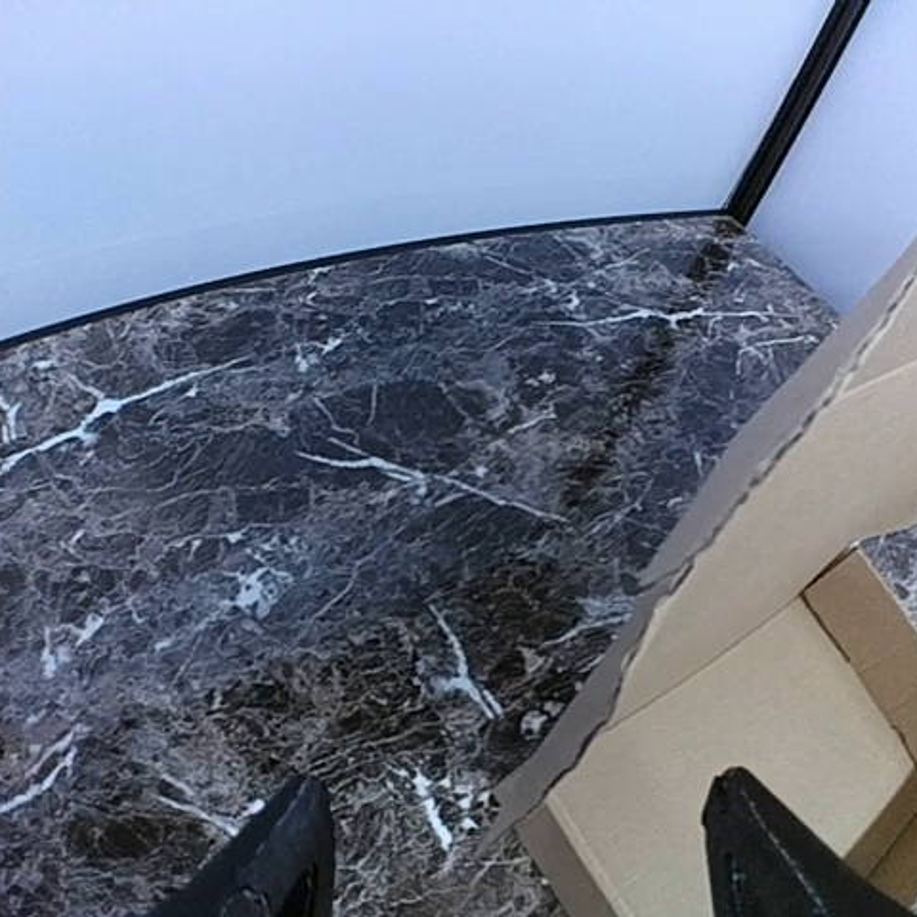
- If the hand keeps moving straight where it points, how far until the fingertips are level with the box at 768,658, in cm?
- 23.7 centimeters.
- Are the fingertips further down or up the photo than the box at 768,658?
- Down.
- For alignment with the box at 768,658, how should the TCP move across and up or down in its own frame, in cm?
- Right by 15.9 centimeters, down by 18.2 centimeters.
